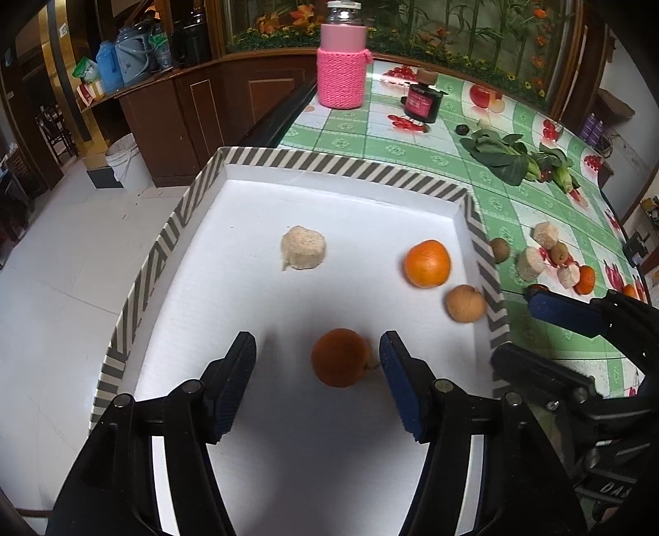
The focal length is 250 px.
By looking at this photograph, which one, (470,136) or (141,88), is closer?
(470,136)

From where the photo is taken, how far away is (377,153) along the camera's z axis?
0.885ft

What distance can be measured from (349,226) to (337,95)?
263 millimetres

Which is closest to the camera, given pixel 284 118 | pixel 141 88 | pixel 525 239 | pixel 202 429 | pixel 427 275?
pixel 202 429

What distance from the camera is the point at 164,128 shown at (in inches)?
40.30

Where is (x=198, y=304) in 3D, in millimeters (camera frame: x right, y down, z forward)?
(-78, 23, 154)

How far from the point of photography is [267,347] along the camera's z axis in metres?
0.145

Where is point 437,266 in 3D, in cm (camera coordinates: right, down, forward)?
(7.8, -0.3, 15.3)

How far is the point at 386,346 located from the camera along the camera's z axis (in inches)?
4.30

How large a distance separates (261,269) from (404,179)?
0.138m

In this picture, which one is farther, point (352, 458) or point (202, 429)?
point (352, 458)

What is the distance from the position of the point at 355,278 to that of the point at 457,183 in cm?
18.9

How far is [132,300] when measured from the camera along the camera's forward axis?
120 millimetres

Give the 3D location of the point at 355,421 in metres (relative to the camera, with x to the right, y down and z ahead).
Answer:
(0.021, 0.085, 0.124)

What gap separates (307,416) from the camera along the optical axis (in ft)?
0.409

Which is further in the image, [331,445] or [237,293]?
[237,293]

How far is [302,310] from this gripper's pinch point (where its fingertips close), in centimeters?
3.1

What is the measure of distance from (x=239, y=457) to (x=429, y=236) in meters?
0.211

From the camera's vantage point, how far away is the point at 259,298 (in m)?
0.161

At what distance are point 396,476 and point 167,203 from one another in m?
1.617

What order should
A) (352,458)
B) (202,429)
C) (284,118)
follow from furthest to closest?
(284,118)
(352,458)
(202,429)

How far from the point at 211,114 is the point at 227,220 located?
50.06 inches

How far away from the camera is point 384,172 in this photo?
0.196 m

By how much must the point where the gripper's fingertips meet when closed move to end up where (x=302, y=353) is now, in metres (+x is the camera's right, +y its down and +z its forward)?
(-0.008, 0.014, 0.013)

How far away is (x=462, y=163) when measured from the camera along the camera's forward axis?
27.3 centimetres

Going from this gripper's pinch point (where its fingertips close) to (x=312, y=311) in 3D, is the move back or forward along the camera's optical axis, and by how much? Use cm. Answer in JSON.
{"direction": "forward", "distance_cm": 2.8}

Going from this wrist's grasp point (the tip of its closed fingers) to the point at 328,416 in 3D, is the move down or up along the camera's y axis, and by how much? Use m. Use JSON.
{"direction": "down", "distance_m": 0.046}
